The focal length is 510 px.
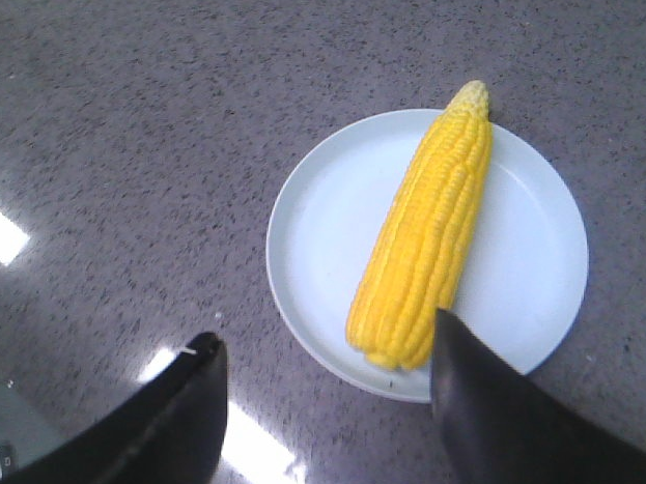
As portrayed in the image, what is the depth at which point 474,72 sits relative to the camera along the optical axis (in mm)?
361

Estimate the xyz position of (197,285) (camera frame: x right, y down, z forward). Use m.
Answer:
(-0.081, 0.028, 0.332)

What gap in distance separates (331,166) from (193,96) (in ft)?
0.41

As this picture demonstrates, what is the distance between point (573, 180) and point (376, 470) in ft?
0.69

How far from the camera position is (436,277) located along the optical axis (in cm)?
27.3

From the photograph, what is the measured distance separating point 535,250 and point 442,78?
5.53 inches

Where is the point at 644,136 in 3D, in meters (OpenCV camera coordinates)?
(0.206, -0.068, 0.329)

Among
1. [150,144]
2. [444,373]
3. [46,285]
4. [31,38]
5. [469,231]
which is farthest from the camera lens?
[31,38]

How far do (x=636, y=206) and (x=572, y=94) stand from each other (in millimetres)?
87

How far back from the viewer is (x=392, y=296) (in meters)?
0.27

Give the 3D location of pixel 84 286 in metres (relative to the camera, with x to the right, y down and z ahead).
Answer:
(-0.158, 0.029, 0.342)

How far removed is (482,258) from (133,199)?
0.24 m

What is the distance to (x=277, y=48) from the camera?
39.0cm

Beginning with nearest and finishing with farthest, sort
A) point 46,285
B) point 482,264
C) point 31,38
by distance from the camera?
1. point 482,264
2. point 46,285
3. point 31,38

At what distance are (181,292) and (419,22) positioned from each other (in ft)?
0.86

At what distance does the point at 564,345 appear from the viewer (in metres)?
0.29

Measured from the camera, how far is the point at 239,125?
370 mm

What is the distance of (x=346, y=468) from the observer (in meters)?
0.29

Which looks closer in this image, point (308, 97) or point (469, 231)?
point (469, 231)

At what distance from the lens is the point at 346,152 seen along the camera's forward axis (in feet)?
1.13

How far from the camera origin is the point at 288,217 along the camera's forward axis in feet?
1.08

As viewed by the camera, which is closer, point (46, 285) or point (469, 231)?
point (469, 231)

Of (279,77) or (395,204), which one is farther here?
(279,77)
